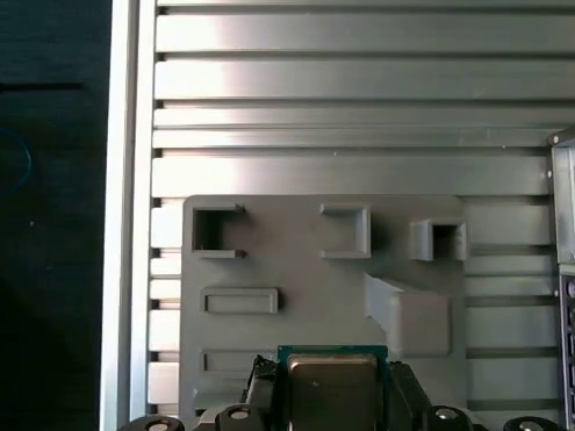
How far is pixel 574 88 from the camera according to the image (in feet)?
1.188

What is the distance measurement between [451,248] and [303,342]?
0.131 m

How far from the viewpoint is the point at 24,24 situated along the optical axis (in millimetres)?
1267

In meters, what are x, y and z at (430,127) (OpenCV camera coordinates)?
(0.116, -0.071, 0.365)

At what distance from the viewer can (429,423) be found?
10.7cm

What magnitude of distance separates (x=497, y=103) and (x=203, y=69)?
24.2 centimetres

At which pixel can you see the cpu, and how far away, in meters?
(332,396), 0.150 meters

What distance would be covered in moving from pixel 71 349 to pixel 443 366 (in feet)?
3.676

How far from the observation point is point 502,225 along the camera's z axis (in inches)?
14.11

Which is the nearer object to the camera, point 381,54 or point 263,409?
point 263,409

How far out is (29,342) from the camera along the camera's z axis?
4.002 ft

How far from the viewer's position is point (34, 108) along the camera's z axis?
49.50 inches

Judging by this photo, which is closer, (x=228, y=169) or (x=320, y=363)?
(x=320, y=363)

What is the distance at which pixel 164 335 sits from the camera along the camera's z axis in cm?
36.3

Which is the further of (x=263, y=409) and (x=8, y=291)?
(x=8, y=291)

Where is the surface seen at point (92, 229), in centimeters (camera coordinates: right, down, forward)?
(-51.2, 3.6, 122.8)

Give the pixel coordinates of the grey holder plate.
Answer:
(318, 287)

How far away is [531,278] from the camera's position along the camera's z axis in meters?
0.356

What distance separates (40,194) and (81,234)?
159 mm
